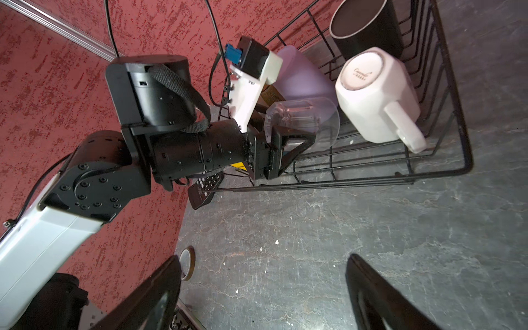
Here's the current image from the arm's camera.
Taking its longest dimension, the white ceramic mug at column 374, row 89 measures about 12 centimetres.
